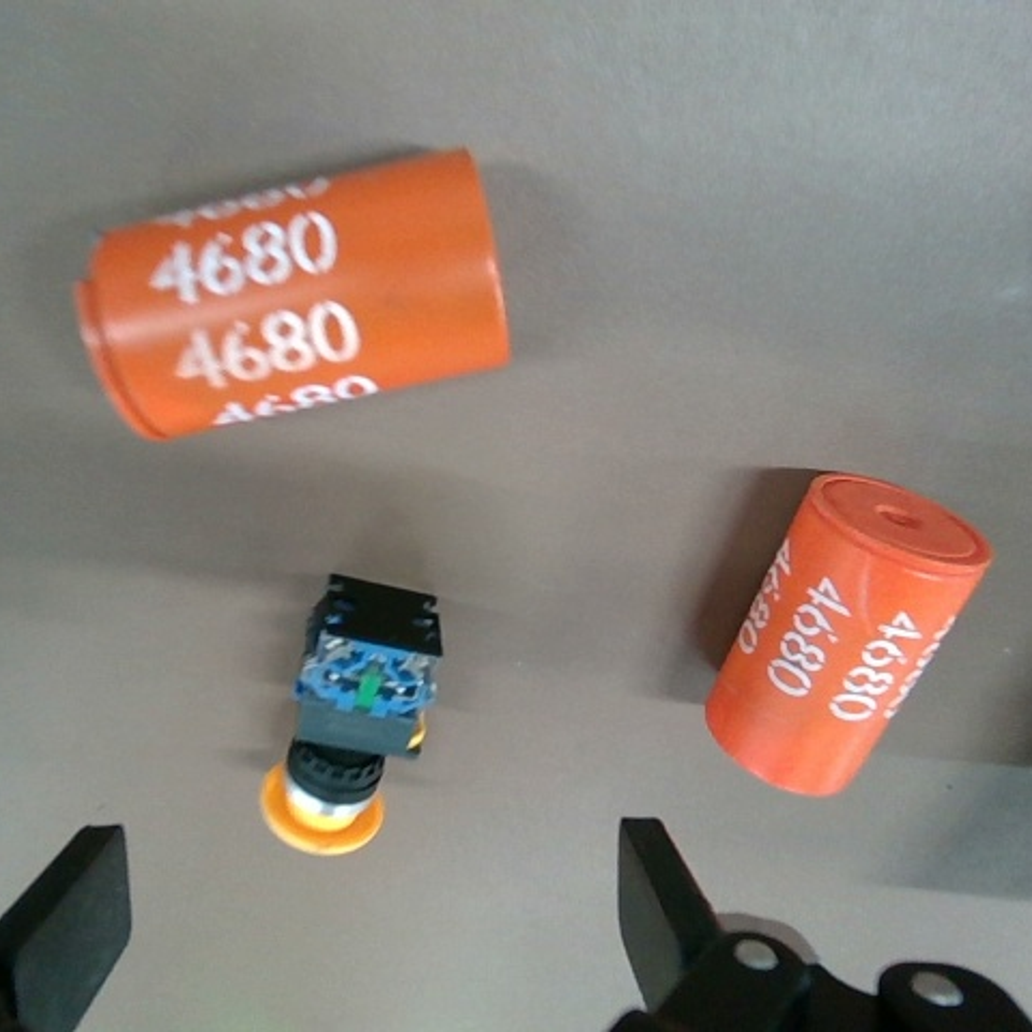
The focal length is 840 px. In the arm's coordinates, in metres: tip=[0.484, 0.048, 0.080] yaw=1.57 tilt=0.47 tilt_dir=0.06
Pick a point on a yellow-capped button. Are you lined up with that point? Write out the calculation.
Yellow-capped button: pixel (353, 706)
Where the gripper would land: (381, 622)
Gap right in the picture ≈ -0.008 m
Gap up in the picture ≈ -0.022 m
Picture right, in the arm's axes = (cos(yaw), sin(yaw)) = (cos(1.57), sin(1.57)) = (0.001, 1.000)
Picture up, in the arm's axes = (-sin(yaw), cos(yaw)) = (-1.000, 0.001)
Move = gap right × picture right + gap up × picture up = -0.008 × (0.001, 1.000) + (-0.022) × (-1.000, 0.001) = (0.022, -0.008) m
Target = tip + move = (0.484, 0.048) + (0.022, -0.008) = (0.506, 0.040) m
Distance to move = √(0.022² + (-0.008)²) = 0.023 m
Lined up (within 0.02 m)? 0.023 ≥ 0.02, so no
